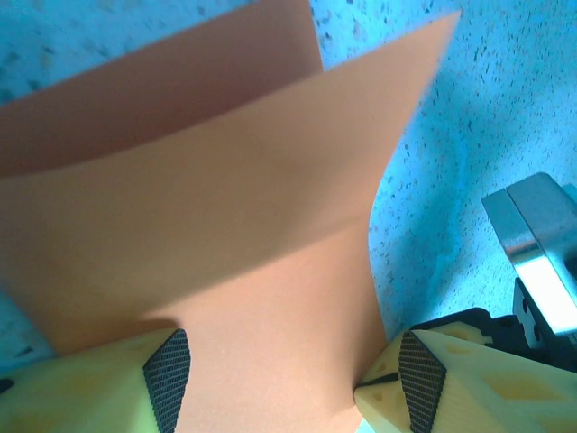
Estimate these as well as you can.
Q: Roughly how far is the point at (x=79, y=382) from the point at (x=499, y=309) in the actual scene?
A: It's about 13.4 in.
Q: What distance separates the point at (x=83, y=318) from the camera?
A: It's 3.0 in away.
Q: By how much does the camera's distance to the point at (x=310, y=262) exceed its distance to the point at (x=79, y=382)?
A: About 2.2 in.
